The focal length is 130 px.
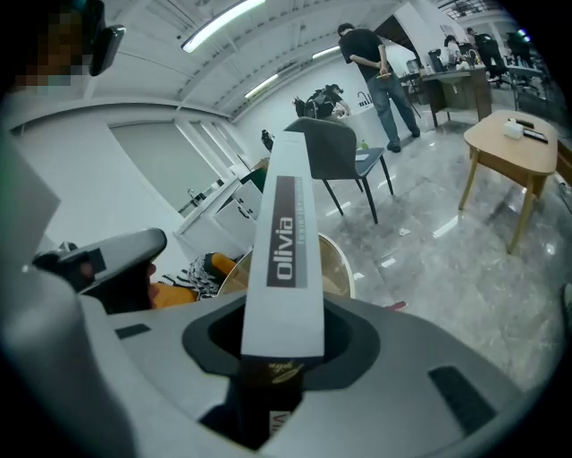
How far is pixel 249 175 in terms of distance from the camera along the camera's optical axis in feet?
6.81

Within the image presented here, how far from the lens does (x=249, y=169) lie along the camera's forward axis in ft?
12.31

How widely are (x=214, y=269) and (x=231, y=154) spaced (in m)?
3.52

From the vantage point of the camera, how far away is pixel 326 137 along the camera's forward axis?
0.53 m

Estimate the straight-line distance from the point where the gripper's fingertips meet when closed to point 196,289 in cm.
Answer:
100.7

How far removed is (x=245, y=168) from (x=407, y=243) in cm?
381.9

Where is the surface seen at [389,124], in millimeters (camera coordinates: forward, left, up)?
(1215, -1316, 1242)

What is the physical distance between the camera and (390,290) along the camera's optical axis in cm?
51.8

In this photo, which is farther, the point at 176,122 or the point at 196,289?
the point at 176,122

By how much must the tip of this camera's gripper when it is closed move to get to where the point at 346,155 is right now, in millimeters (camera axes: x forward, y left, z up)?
(459, -298, 375)

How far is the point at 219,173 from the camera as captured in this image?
8.372 feet

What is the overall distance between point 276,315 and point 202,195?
7.666ft

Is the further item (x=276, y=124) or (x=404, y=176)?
(x=276, y=124)

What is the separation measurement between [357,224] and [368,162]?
46.2 cm

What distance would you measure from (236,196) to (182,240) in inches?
30.26

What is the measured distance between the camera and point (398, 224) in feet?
2.39

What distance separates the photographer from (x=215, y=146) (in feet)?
9.78

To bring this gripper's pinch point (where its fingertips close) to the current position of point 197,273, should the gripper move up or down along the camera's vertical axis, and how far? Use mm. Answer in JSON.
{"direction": "down", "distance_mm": 249}

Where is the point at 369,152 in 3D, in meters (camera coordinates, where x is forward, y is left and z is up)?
(0.736, -0.553, 0.462)

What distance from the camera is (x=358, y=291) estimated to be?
0.62 m

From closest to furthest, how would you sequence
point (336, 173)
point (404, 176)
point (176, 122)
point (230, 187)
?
point (336, 173) → point (404, 176) → point (230, 187) → point (176, 122)

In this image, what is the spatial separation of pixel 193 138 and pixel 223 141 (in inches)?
45.61

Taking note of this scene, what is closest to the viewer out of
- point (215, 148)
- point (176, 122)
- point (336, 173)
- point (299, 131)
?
point (299, 131)

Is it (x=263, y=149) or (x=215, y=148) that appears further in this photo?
(x=263, y=149)

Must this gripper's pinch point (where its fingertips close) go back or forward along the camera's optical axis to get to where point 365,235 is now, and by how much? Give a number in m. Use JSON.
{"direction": "forward", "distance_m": 0.732}

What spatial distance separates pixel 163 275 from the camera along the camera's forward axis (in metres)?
0.81

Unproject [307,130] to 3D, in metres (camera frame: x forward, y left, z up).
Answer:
(0.547, -0.107, 0.430)
